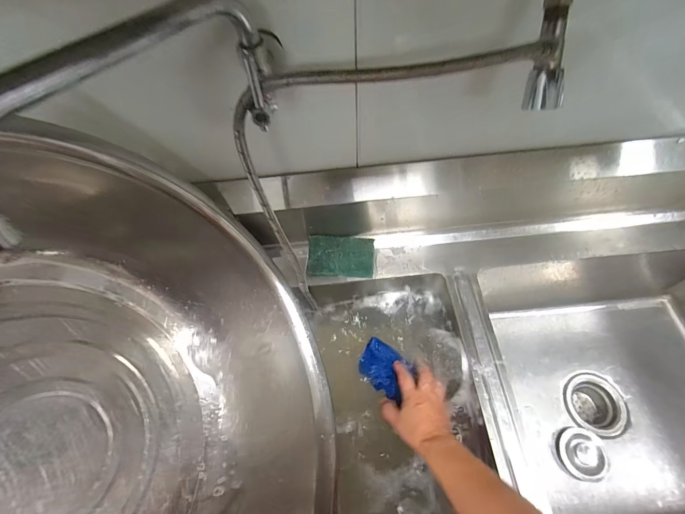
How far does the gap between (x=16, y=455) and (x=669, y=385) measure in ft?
3.540

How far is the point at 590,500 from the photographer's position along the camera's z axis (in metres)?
0.591

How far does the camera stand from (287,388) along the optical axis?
0.555 m

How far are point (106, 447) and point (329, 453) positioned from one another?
11.36 inches

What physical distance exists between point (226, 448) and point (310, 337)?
8.36 inches

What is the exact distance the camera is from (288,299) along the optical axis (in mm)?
563

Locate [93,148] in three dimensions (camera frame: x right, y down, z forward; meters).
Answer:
(-0.275, -0.120, 0.375)

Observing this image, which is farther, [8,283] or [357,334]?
[357,334]

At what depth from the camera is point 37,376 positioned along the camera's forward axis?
0.391 m

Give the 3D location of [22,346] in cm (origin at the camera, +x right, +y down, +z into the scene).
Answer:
(-36.5, 10.2, 38.8)

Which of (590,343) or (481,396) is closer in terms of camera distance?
(481,396)

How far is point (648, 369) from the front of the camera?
0.729 m

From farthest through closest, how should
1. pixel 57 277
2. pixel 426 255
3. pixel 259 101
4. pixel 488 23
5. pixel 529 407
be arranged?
1. pixel 529 407
2. pixel 426 255
3. pixel 57 277
4. pixel 488 23
5. pixel 259 101

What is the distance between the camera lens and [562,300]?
2.799ft

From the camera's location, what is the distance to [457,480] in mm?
387

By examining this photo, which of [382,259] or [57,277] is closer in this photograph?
[57,277]

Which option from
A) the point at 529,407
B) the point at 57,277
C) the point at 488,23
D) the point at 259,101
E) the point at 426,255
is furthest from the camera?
the point at 529,407

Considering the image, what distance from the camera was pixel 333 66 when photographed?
386mm

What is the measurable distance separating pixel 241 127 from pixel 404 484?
0.521m

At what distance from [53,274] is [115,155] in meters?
0.179

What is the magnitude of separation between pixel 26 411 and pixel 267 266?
32.8cm

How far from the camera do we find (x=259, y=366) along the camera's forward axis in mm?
563

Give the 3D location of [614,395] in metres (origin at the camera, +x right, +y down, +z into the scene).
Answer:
(0.542, 0.275, 0.677)
